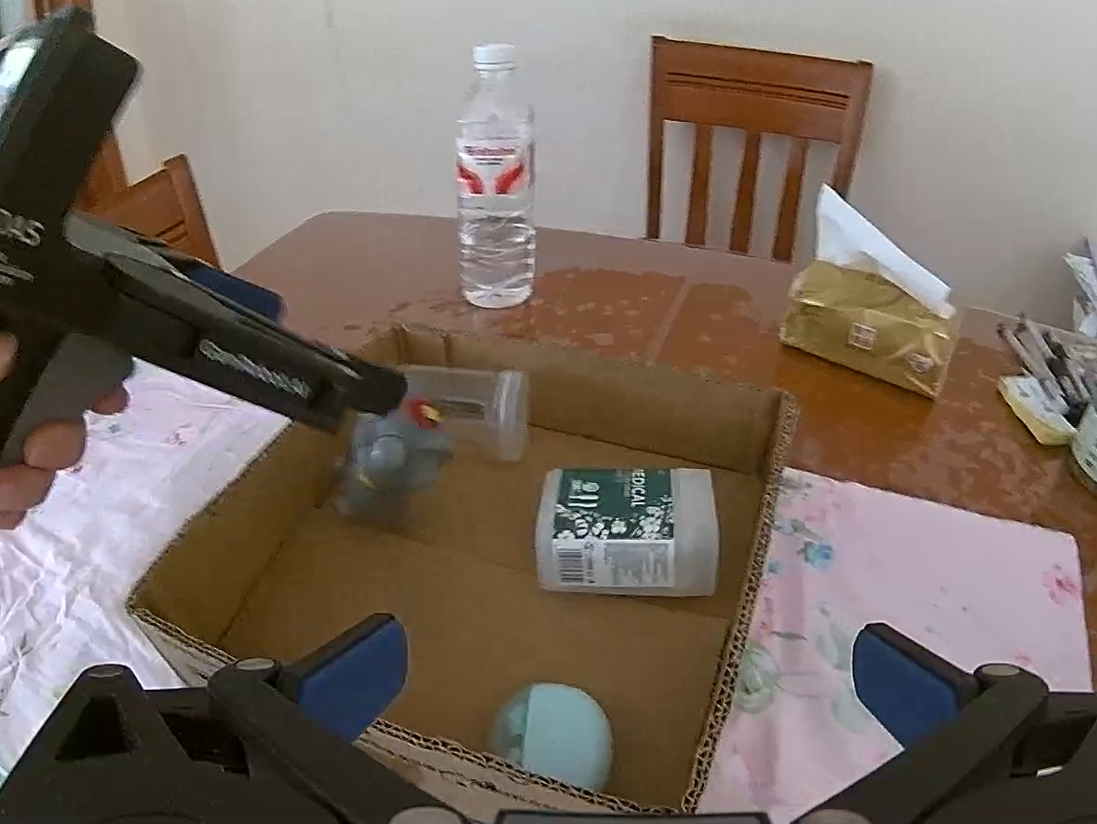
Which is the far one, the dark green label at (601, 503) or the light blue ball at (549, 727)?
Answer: The dark green label is farther.
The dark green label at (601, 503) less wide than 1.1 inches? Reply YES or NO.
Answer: NO
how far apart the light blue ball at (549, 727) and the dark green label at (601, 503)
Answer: I get 0.111 metres.
